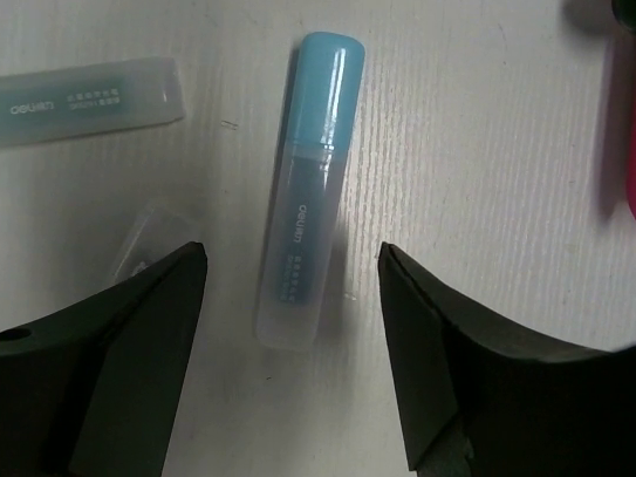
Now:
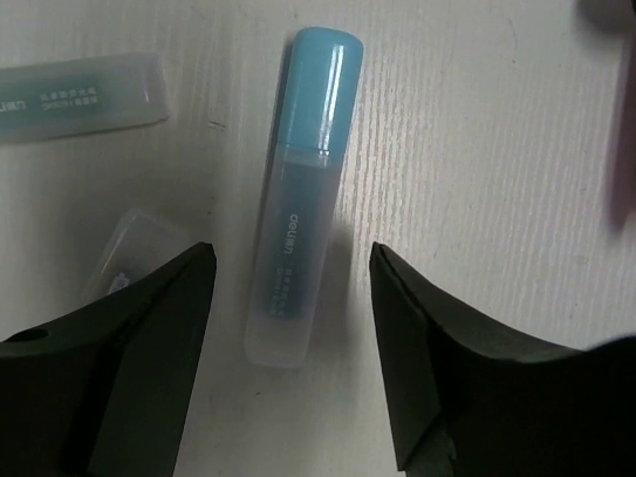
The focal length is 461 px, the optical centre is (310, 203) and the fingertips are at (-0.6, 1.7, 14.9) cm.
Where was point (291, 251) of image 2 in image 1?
[300, 240]
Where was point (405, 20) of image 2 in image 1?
[403, 25]
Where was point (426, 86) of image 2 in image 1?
[424, 86]
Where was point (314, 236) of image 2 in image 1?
[321, 226]
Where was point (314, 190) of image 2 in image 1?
[321, 183]
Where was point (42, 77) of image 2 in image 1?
[69, 80]
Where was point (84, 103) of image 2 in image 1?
[108, 103]
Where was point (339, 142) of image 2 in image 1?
[343, 138]
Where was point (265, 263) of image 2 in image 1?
[275, 251]
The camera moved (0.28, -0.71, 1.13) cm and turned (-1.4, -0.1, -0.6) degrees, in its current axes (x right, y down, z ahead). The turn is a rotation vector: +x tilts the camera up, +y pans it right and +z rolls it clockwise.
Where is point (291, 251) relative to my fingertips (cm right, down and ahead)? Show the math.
Match in image 1: (300, 240)
Lens distortion: small
With the camera's turn undone = (300, 240) rotated by (1.4, 0.1, 0.6) degrees = (300, 229)
Disparity in y = 229 - 251 = -22 px
Pixels from centre = 229 - 203 = 26 px
Depth = (focal length * move down - pixels from centre * move ahead) / disparity = (461 * (-0.71) - 26 * 1.13) / (-22) = (-327.31 - 29.38) / (-22) = -356.69 / (-22) = 16.2 cm
Right of the camera = (x - centre x) * depth / focal length = (291 - 310) * 16.2 / 461 = -0.7 cm
Down from the camera = (y - centre y) * depth / focal length = (251 - 203) * 16.2 / 461 = 1.7 cm
Offset = (right, down, depth) - fingertips = (-0.7, 1.7, 16.2) - (-0.6, 1.7, 14.9) = (-0.1, 0.0, 1.3) cm
Is that point where the fingertips would close? maybe
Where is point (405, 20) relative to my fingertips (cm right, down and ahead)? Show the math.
Match in image 1: (403, 25)
Lens distortion: small
With the camera's turn undone = (403, 25) rotated by (1.4, 0.1, 0.6) degrees = (407, 13)
Disparity in y = 13 - 20 = -7 px, too small to triangulate
Estimated depth ~ 16.8 cm
Right of the camera = (x - centre x) * depth / focal length = (405 - 310) * 16.8 / 461 = 3.5 cm
Down from the camera = (y - centre y) * depth / focal length = (20 - 203) * 16.8 / 461 = -6.7 cm
Offset = (right, down, depth) - fingertips = (3.5, -6.7, 16.8) - (-0.6, 1.7, 14.9) = (4.1, -8.4, 1.9) cm
Is that point where the fingertips would close? no
